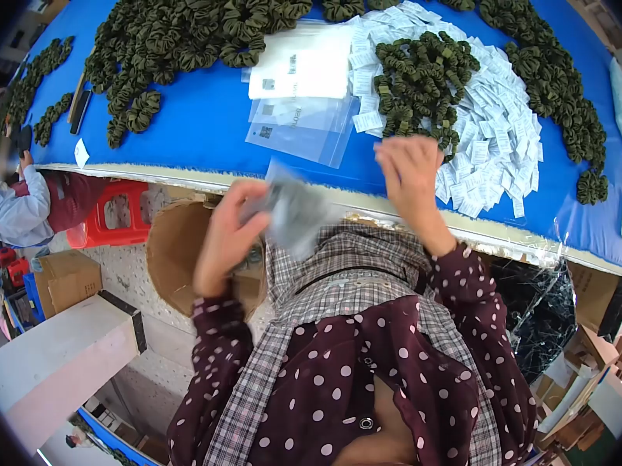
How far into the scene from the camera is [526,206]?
0.358 metres

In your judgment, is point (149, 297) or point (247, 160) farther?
point (149, 297)

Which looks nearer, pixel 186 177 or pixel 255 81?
pixel 255 81

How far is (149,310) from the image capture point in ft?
4.151

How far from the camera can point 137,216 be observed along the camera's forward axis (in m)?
1.186

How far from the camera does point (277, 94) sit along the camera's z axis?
383 millimetres

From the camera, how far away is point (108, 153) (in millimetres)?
433

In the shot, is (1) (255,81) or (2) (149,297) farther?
(2) (149,297)

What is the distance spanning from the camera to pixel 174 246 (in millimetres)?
861

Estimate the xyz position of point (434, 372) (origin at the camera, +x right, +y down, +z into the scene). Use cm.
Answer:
(11.9, 13.7, 18.0)

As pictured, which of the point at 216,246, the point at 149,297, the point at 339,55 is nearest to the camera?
the point at 216,246

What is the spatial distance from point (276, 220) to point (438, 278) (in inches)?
10.94

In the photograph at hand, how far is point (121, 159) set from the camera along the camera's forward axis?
433mm

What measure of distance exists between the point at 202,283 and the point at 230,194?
0.133 meters

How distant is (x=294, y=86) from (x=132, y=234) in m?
1.241

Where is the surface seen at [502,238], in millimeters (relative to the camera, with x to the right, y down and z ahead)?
(398, 13, 380)

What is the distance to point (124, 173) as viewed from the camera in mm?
438

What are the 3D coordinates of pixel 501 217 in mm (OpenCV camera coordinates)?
(390, -29, 375)

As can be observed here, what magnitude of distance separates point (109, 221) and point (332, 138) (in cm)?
166.9

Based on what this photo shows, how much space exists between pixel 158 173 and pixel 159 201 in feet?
3.084

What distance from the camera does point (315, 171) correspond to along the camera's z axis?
0.403 meters

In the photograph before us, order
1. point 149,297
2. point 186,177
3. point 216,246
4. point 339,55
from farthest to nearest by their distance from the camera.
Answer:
point 149,297 → point 186,177 → point 339,55 → point 216,246

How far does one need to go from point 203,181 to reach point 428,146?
397 millimetres
